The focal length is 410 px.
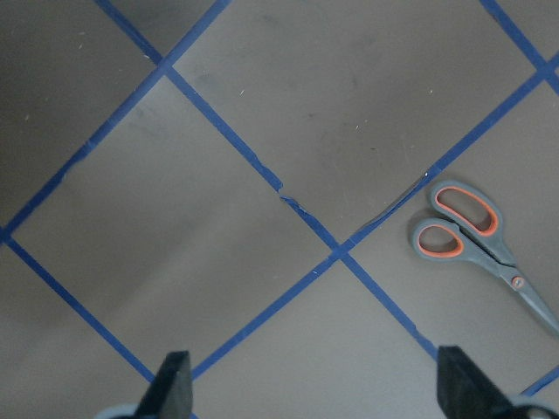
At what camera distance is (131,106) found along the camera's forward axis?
378 mm

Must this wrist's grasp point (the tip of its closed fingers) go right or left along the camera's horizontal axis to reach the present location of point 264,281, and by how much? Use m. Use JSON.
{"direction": "left", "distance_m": 0.028}

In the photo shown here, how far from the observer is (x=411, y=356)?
407mm

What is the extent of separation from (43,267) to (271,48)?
315 mm

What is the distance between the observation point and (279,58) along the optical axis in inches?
14.26

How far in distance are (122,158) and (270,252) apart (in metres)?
0.168

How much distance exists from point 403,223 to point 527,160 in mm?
122

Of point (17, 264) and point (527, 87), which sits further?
point (17, 264)

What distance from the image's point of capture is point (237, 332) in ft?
1.359

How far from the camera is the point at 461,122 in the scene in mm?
363

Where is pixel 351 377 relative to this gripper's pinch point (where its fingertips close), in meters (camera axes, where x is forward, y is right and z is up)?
(0.255, 0.061, -0.113)

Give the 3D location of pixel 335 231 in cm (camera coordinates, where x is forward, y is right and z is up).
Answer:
(38.8, 5.3, -2.0)

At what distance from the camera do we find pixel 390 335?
0.405m

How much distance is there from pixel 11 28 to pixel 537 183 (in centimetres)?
50.4

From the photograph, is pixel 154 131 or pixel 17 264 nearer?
pixel 154 131

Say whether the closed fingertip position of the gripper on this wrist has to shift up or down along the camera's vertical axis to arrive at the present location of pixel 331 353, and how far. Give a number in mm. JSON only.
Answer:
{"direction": "down", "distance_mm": 88}

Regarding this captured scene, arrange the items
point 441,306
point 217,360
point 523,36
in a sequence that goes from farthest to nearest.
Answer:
1. point 217,360
2. point 441,306
3. point 523,36

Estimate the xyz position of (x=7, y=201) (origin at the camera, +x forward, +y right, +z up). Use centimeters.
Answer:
(40.3, -27.3, 1.0)

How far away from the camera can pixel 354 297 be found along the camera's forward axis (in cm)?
39.9

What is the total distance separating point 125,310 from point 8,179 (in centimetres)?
17.3

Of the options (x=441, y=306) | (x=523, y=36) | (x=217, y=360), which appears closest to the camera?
(x=523, y=36)

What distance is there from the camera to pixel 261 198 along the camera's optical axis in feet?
1.269

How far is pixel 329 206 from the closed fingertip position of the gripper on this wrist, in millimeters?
235

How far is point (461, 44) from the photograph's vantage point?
1.150 feet

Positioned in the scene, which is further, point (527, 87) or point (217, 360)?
point (217, 360)

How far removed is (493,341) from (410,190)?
0.174m

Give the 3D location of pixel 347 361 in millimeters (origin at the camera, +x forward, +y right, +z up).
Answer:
(413, 68, -154)
